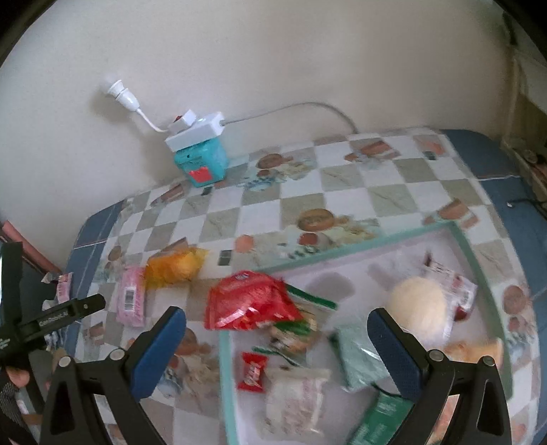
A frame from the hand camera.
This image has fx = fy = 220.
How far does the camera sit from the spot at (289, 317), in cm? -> 18
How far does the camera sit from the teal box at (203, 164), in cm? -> 38
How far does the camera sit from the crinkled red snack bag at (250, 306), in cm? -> 18
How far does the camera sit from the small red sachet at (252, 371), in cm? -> 18
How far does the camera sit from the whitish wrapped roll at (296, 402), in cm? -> 14
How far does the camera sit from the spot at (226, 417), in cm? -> 14
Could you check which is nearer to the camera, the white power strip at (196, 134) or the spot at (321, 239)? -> spot at (321, 239)
